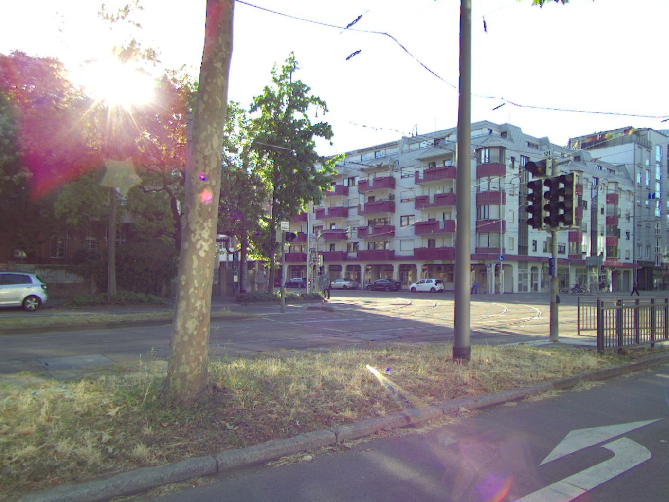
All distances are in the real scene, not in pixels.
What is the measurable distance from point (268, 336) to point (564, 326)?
899cm

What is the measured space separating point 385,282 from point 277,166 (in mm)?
33246

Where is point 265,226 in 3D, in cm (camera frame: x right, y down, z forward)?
(-463, -160, 3162)

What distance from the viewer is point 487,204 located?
50399 millimetres

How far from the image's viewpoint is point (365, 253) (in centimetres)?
5973

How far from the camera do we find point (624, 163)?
7579cm

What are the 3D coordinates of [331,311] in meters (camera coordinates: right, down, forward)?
(-0.16, 2.27, 18.57)

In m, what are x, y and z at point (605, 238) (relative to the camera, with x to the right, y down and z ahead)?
(36.56, -1.57, 68.74)

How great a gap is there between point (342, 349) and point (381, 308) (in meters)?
12.3

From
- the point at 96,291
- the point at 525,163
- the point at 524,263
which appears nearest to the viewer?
the point at 525,163

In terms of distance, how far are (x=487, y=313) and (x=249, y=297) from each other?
12.5 m

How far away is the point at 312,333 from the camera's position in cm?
1208

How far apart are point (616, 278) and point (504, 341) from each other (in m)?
71.6

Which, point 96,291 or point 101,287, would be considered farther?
point 101,287

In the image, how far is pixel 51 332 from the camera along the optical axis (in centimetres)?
1125

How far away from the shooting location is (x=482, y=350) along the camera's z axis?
7.82 meters

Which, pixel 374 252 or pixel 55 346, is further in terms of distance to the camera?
pixel 374 252

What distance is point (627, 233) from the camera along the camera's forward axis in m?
74.7

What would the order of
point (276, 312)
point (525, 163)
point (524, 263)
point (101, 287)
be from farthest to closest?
1. point (524, 263)
2. point (101, 287)
3. point (276, 312)
4. point (525, 163)

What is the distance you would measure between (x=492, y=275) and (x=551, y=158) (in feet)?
151

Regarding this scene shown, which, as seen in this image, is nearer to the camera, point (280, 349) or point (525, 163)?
point (280, 349)

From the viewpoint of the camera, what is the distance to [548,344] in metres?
9.80

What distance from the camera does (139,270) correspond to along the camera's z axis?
26.4m
